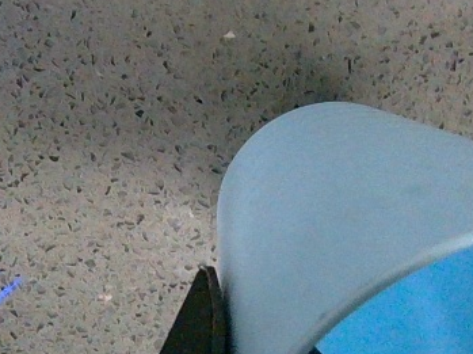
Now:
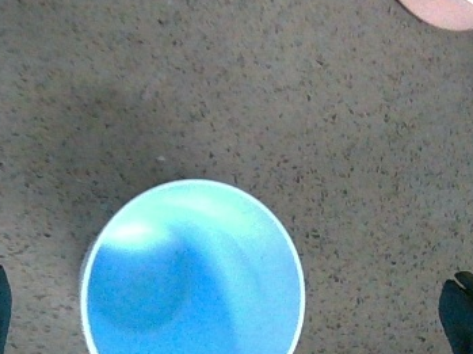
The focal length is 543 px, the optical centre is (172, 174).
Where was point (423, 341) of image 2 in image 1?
out of view
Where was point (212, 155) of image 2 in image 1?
[309, 27]
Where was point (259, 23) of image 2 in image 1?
out of view
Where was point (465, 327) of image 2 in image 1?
on the gripper
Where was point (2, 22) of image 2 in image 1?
out of view
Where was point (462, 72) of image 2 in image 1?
out of view
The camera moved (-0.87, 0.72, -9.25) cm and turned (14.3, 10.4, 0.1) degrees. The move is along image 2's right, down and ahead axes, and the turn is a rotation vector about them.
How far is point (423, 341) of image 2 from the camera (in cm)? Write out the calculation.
Same point in image 1: out of view, so can't triangulate
Depth by eye ≈ 28.9 cm
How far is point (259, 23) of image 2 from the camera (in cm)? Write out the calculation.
Same point in image 1: out of view, so can't triangulate
Depth by eye ≈ 29.3 cm
